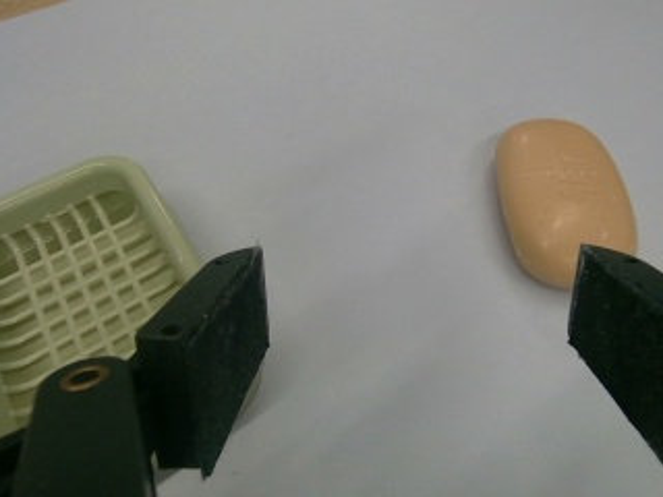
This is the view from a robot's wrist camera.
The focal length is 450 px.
Input: How much distance separates the camera from the slotted grid floor at [69, 280]? Use a full sentence.
Output: The camera sees the slotted grid floor at [69, 280] at a depth of 19.1 cm.
Input: I'd like the distance from the camera to the surface at [187, 452]. Use a full sentence.
Output: As far as I can tell, the surface at [187, 452] is 7.2 cm from the camera.
Input: Assess if the surface at [156, 307] is at a larger distance from the camera than the surface at [177, 214]. Answer yes or no.
Output: No.
